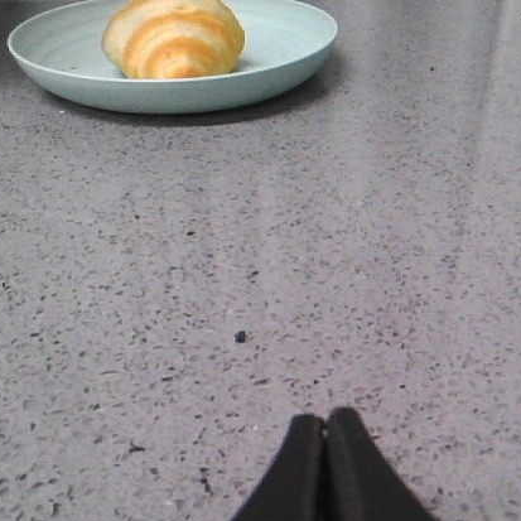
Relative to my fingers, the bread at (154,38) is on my left.
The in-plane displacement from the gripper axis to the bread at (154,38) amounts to 3.7 in left and 3.2 in up.
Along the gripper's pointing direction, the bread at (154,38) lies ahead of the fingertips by 11.0 in.
